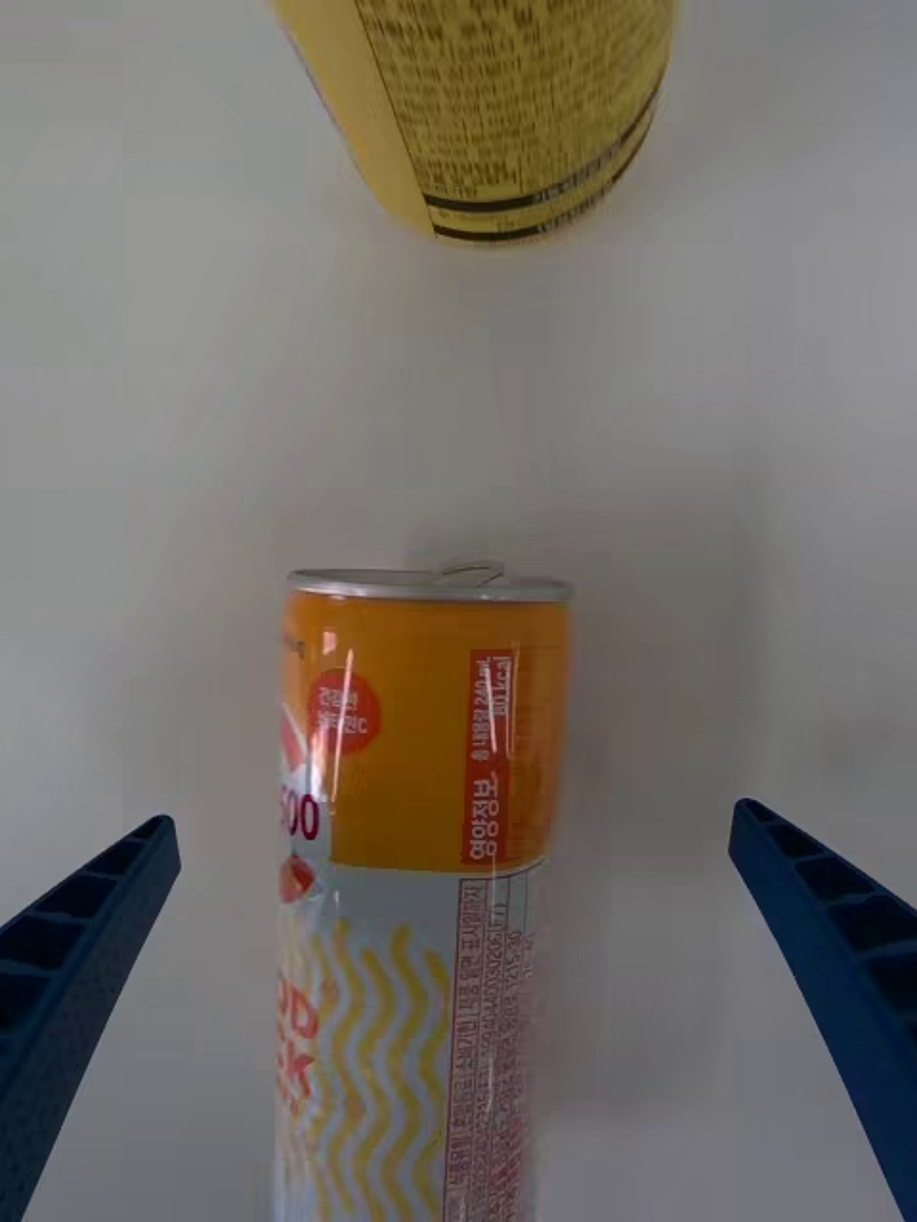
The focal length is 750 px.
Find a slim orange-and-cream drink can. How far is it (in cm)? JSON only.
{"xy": [423, 841], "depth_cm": 11.8}
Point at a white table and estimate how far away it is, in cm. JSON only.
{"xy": [765, 476], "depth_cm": 15.5}
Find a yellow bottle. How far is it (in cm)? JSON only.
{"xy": [501, 117], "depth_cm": 10.5}
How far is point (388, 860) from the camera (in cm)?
11.9
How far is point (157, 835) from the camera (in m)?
0.136
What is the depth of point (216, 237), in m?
0.164
